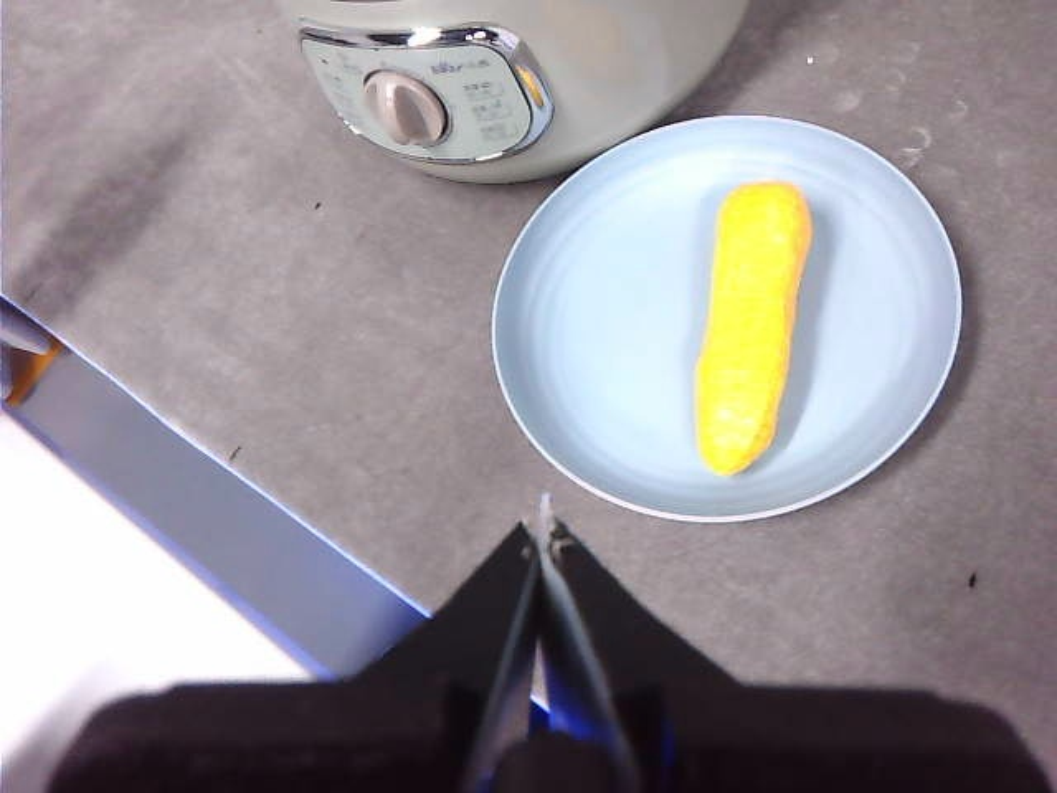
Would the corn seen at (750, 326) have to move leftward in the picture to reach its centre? Yes
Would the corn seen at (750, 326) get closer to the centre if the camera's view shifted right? Yes
